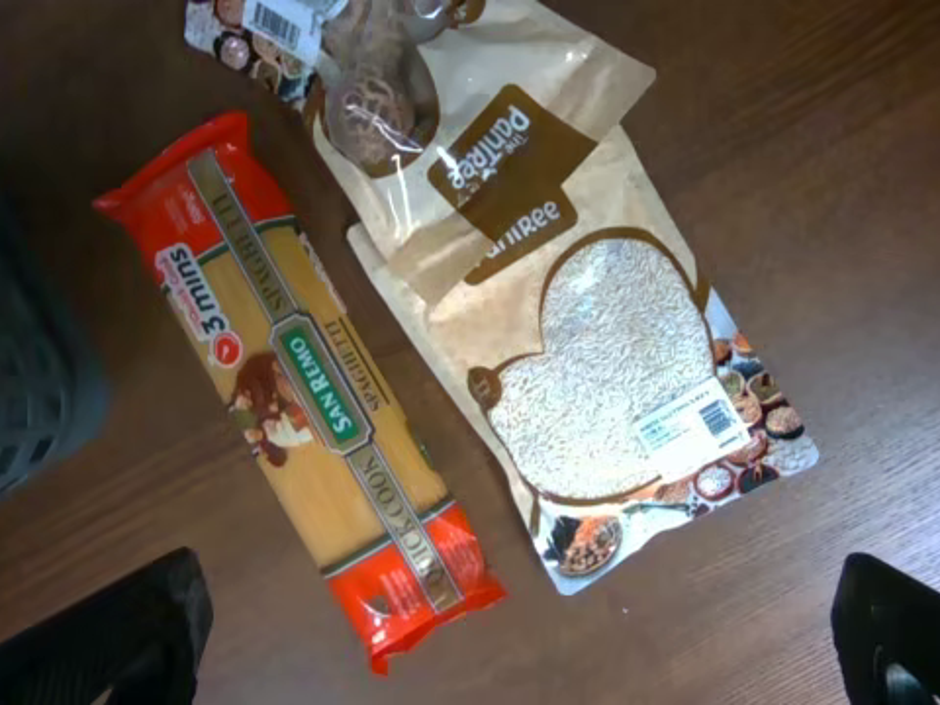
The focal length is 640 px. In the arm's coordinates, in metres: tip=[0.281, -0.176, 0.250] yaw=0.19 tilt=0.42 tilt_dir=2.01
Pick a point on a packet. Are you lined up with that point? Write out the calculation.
Packet: at (200, 206)
Going straight down, the gripper lands at: (575, 409)
Error right in the picture ≈ -0.203 m
Error up in the picture ≈ 0.107 m
Picture right, in the arm's axes = (cos(yaw), sin(yaw)) = (cos(0.19), sin(0.19)) = (0.982, 0.189)
Picture up, in the arm's axes = (-sin(yaw), cos(yaw)) = (-0.189, 0.982)
Move = error right × picture right + error up × picture up = -0.203 × (0.982, 0.189) + 0.107 × (-0.189, 0.982) = (-0.220, 0.067) m
New position = tip + move = (0.281, -0.176) + (-0.220, 0.067) = (0.061, -0.109) m
Distance to move = √((-0.220)² + 0.067²) = 0.230 m
Lined up (within 0.02 m)? 0.230 ≥ 0.02, so no
